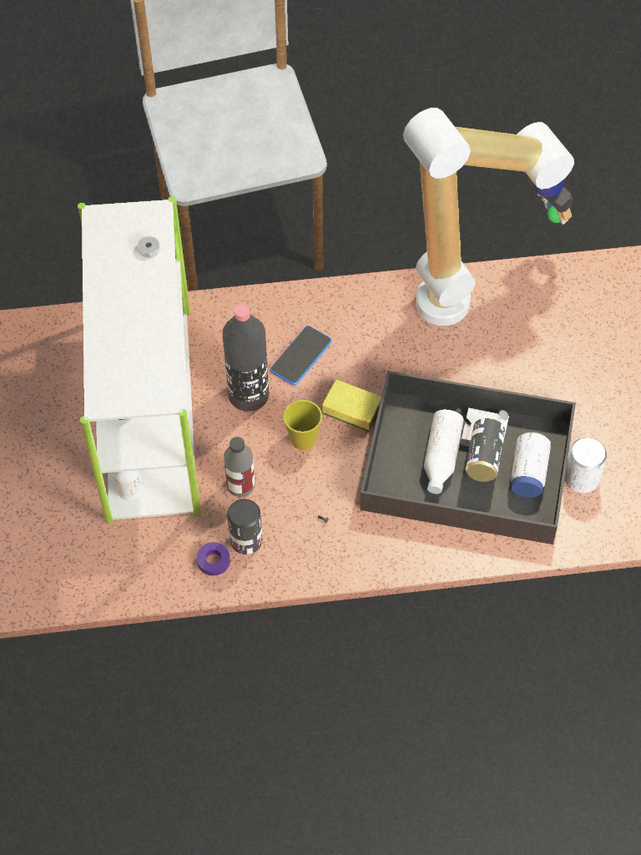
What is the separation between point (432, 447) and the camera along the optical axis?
11.142ft

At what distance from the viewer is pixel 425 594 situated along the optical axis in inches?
170.52

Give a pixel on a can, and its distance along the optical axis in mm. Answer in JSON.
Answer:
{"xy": [485, 449], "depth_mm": 3341}

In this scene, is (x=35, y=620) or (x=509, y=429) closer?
(x=35, y=620)

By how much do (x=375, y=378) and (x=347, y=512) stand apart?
0.33 metres

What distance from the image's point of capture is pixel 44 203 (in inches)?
197.38

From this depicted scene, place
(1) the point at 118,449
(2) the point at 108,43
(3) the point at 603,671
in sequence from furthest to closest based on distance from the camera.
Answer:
(2) the point at 108,43, (3) the point at 603,671, (1) the point at 118,449

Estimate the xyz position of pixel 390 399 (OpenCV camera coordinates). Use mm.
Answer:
(149, -60, 3524)

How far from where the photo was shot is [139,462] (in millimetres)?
3218

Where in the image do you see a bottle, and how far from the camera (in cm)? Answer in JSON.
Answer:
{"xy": [128, 484], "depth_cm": 333.9}

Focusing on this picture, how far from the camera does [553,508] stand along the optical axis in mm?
3387

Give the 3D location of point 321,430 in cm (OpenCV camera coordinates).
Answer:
(0.3, 0.6, 348.9)

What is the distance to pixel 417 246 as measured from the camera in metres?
4.92

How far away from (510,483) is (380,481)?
27.0 centimetres

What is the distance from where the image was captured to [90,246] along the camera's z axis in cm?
324.7

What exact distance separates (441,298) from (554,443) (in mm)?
394

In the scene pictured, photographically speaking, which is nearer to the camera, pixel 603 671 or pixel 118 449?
pixel 118 449

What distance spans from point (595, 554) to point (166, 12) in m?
1.98

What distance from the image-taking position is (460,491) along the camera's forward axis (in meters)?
3.41
